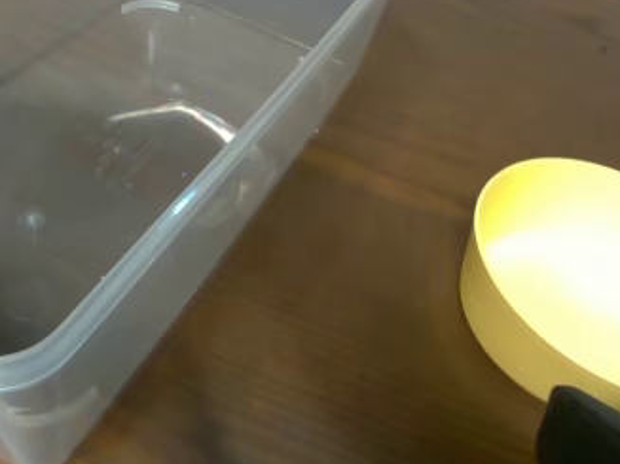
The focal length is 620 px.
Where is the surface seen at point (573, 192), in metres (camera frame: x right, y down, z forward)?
(0.124, -0.019, 0.308)

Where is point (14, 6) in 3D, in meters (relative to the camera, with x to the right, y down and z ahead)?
(-0.161, -0.123, 0.314)

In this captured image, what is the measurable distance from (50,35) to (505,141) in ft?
0.926

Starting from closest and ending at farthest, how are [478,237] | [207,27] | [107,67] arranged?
1. [478,237]
2. [107,67]
3. [207,27]

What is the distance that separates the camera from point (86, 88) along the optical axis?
334mm

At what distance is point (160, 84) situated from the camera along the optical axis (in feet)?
1.147

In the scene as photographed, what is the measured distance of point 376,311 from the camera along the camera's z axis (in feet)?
0.922

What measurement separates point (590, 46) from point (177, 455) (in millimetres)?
431

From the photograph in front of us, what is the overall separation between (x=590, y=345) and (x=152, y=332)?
196 millimetres

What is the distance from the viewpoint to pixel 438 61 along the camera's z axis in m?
0.427

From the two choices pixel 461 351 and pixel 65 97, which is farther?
pixel 65 97

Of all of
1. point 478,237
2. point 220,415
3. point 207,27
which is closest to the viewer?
point 220,415

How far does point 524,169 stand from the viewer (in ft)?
0.963

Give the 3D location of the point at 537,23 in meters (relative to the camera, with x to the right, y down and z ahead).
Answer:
(0.175, -0.162, 0.492)

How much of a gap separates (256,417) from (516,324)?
10.5 centimetres

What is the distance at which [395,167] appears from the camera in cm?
34.7

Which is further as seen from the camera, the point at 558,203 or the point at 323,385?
the point at 558,203

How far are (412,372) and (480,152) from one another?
16.0 centimetres

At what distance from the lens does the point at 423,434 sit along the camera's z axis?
0.249 metres

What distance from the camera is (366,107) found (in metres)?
0.377

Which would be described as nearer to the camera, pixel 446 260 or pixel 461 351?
pixel 461 351

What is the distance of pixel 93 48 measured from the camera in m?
0.358

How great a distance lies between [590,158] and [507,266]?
12.0 cm
